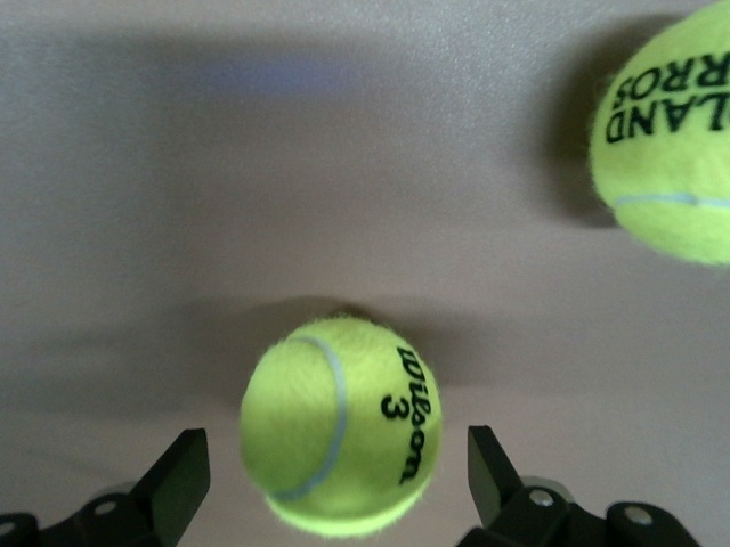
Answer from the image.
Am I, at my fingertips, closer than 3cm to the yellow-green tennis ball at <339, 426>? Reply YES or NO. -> NO.
